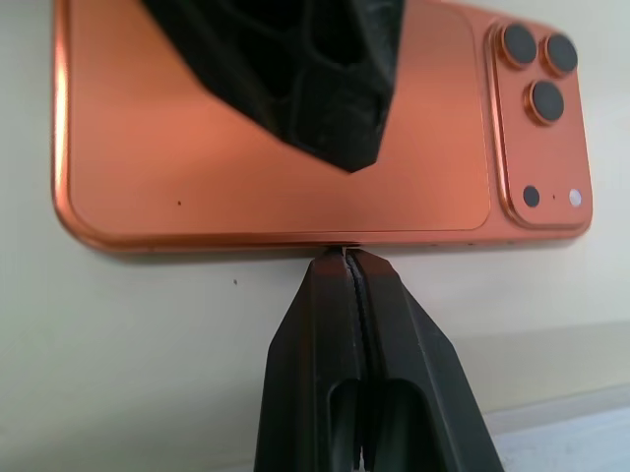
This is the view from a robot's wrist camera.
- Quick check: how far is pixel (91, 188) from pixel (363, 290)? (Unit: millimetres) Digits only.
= 57
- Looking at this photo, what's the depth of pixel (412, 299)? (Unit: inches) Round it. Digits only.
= 3
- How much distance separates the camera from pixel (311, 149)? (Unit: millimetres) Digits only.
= 65
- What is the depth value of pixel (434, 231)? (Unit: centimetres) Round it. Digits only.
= 10
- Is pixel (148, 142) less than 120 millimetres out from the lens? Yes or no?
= Yes
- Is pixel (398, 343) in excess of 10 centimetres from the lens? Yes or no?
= No
